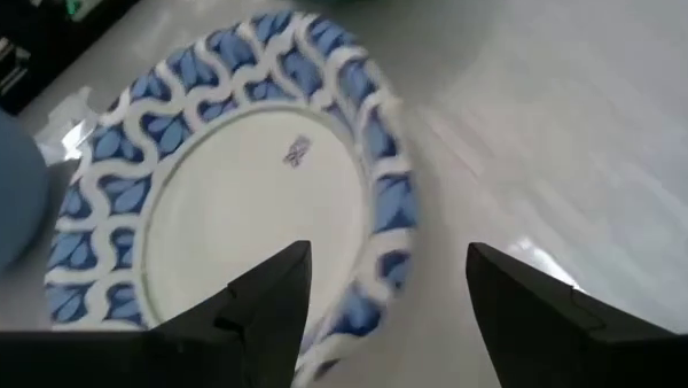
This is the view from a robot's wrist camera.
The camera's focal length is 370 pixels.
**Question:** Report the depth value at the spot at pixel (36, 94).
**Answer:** 37.5 centimeters

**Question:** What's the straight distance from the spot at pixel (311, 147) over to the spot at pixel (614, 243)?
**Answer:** 16.0 centimeters

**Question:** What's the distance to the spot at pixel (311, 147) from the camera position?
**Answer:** 22.7 centimeters

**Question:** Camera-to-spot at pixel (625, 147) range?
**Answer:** 16.2 centimeters

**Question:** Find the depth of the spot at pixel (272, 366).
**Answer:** 7.2 centimeters

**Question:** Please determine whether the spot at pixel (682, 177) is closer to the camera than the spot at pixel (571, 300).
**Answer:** No

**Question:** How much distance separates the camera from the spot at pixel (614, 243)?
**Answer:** 14.9 centimeters

